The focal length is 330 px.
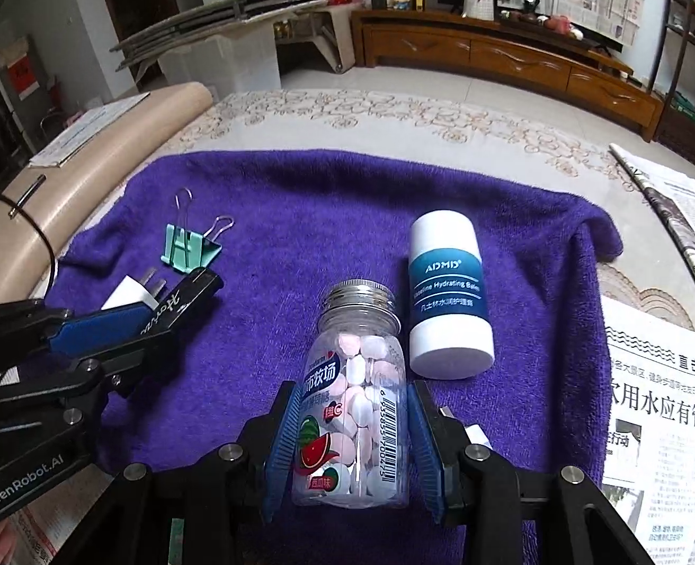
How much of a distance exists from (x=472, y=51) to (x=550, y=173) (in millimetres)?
1678

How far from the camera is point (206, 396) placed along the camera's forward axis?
0.144 metres

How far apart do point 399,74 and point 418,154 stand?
1.670 meters

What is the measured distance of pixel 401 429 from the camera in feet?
0.289

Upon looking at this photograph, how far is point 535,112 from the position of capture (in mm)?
1220

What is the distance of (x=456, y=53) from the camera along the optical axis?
139.2cm

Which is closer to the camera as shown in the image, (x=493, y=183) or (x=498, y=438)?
(x=498, y=438)

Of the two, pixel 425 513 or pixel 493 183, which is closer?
pixel 425 513

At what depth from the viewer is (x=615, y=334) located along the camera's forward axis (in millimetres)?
144

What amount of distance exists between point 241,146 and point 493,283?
27.3 centimetres

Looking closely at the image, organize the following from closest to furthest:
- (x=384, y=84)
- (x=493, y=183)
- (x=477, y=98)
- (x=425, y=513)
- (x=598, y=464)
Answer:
(x=598, y=464)
(x=425, y=513)
(x=493, y=183)
(x=477, y=98)
(x=384, y=84)

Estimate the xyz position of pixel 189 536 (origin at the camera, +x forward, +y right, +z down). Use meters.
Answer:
(0.041, -0.030, 0.046)

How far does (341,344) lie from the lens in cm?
10.0

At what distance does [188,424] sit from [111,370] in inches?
2.08

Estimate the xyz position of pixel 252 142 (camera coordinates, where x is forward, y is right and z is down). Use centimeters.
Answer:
(30.7, -9.7, -14.6)

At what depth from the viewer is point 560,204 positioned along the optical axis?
157mm

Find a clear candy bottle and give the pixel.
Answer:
(355,407)

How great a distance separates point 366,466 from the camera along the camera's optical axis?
2.94 inches
